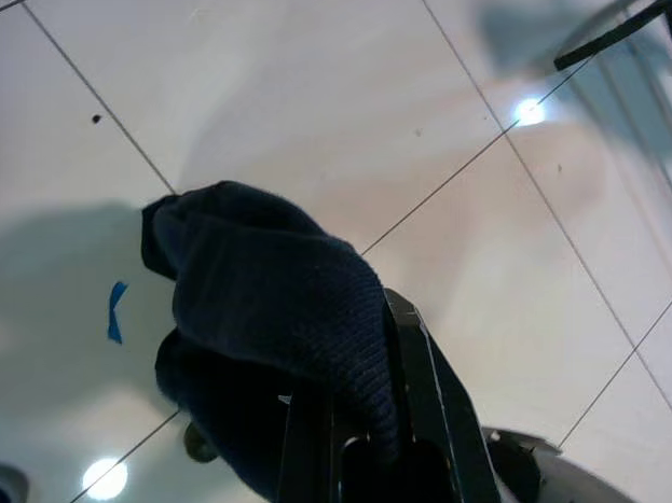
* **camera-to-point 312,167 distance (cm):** 77.1
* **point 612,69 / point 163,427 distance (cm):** 120.7
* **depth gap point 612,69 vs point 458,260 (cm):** 14.7
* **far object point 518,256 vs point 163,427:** point 518,256
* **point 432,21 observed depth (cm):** 86.1
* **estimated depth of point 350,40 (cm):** 80.8
